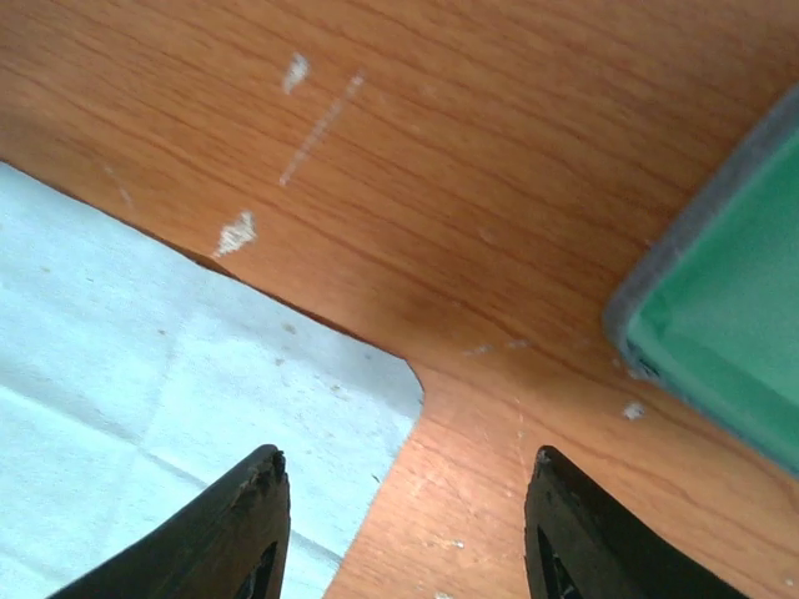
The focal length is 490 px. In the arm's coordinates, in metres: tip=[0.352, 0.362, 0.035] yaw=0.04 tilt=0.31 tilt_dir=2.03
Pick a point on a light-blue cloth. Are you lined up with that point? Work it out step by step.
Light-blue cloth: at (151, 368)
Going straight down, the gripper lands at: (419, 412)
Error right in the picture ≈ -0.069 m
Error up in the picture ≈ 0.010 m
Picture right, in the arm's axes = (cos(yaw), sin(yaw)) = (cos(0.04), sin(0.04)) = (0.999, 0.040)
Picture up, in the arm's axes = (-sin(yaw), cos(yaw)) = (-0.040, 0.999)
Move = error right × picture right + error up × picture up = -0.069 × (0.999, 0.040) + 0.010 × (-0.040, 0.999) = (-0.069, 0.007) m
New position = tip + move = (0.352, 0.362) + (-0.069, 0.007) = (0.283, 0.369) m
Distance to move = √((-0.069)² + 0.007²) = 0.069 m
Lined up (within 0.02 m)? 0.069 ≥ 0.02, so no
